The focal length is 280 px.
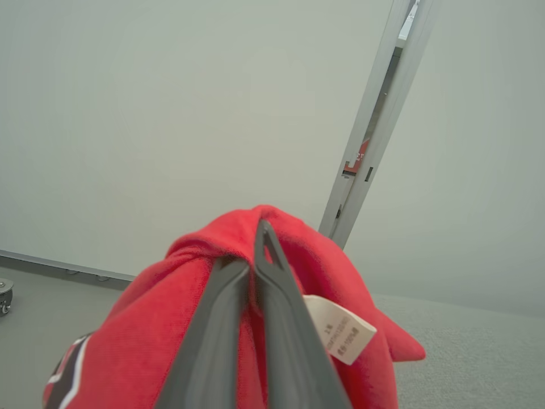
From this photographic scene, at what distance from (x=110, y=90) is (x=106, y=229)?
33.8cm

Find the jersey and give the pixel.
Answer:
(140,332)

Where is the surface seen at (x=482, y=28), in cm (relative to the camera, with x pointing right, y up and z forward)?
(39.3, 32.8, 55.5)

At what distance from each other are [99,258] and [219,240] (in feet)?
2.56

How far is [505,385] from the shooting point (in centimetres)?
31.4

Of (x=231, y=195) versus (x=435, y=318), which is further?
(x=231, y=195)

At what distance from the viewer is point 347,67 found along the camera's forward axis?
583 mm

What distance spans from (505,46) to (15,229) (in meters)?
1.20

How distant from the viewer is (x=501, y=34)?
1.830 ft

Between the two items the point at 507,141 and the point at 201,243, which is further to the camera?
the point at 507,141

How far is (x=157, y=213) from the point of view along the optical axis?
2.196ft

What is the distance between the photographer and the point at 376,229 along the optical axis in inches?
28.21

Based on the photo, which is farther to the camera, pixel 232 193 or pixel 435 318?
pixel 232 193

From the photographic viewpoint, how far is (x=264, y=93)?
59.1cm

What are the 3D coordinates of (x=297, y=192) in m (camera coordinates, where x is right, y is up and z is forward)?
(0.058, 0.028, 0.675)

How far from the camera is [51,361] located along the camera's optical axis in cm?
52.3

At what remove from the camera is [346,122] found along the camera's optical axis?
62.5 cm

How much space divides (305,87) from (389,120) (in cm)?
19.2
